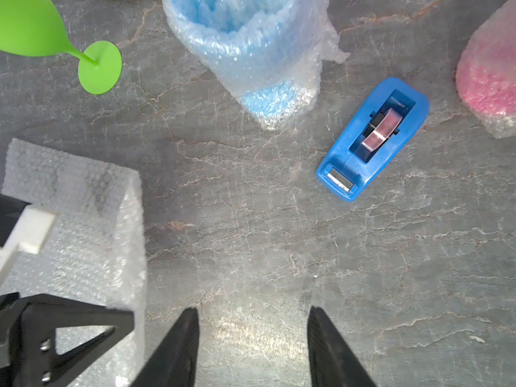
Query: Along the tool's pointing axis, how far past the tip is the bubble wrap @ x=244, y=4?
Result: Roughly 15.7 centimetres ahead of the tips.
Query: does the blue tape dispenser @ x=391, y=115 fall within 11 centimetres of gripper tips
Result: no
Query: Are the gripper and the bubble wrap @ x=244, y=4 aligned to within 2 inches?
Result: no
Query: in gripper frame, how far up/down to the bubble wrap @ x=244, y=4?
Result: The up/down move of the end effector in its own frame that lines it up with the bubble wrap @ x=244, y=4 is 10.9 centimetres up.
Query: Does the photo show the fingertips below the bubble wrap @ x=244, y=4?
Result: Yes.
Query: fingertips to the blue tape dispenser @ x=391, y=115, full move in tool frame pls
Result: The gripper should go 12.8 centimetres right, 2.9 centimetres up and 17.7 centimetres forward.
